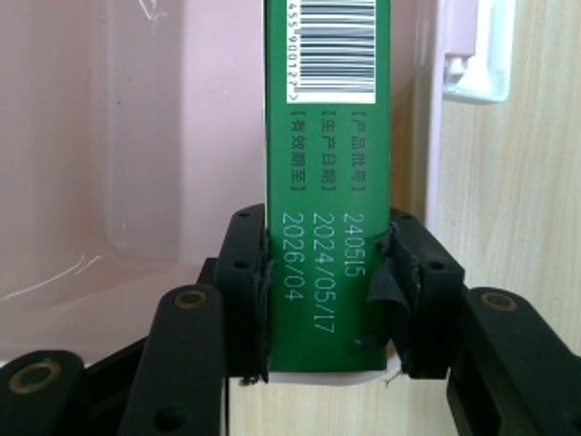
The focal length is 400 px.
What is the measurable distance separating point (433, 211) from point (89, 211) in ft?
0.662

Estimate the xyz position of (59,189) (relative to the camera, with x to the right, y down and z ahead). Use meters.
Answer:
(-0.117, -0.014, 0.196)

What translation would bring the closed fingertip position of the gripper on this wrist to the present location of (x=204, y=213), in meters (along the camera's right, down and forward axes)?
(-0.060, -0.010, 0.123)

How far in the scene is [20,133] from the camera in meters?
0.167

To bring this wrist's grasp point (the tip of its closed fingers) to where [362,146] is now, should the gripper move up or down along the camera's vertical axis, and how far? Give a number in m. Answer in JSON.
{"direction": "up", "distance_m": 0.023}

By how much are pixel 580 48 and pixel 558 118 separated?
42mm

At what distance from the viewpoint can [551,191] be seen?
23.8 cm

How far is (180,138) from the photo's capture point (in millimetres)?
232

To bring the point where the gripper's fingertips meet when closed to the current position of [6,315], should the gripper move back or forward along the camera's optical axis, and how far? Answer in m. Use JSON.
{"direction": "forward", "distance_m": 0.029}

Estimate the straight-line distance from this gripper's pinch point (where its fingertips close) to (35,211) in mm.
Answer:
139

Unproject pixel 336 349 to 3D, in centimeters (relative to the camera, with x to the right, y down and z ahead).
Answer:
(1.1, 3.0, 9.0)

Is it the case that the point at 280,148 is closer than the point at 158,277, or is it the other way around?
the point at 280,148

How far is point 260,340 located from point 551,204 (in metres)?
0.231

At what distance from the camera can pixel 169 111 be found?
230 millimetres

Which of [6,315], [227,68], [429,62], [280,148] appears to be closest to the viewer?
[280,148]

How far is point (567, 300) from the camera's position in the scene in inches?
9.59

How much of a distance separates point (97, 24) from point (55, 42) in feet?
0.128

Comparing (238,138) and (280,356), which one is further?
(238,138)

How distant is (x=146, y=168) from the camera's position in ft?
0.766

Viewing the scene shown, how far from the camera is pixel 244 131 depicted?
0.232 m

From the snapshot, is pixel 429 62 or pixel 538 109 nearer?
pixel 429 62

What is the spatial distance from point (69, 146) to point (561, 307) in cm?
30.3

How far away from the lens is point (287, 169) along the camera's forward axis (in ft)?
0.285

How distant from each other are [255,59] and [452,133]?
0.124 meters

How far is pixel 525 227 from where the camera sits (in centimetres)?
23.9

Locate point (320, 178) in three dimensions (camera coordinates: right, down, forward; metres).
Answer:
(0.007, -0.009, 0.087)

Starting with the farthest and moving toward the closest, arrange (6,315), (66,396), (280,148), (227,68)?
(227,68) > (6,315) > (280,148) > (66,396)
